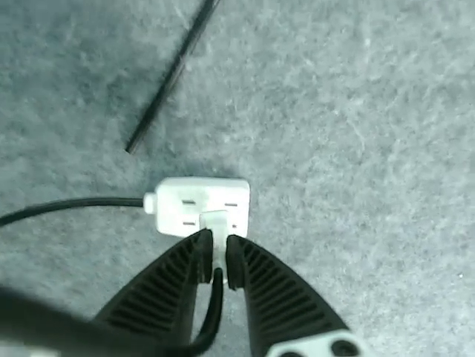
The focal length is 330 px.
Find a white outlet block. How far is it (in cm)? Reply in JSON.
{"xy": [179, 200], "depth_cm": 17.0}
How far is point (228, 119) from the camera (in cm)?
17.5
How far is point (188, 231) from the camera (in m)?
0.173
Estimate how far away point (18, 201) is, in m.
0.192
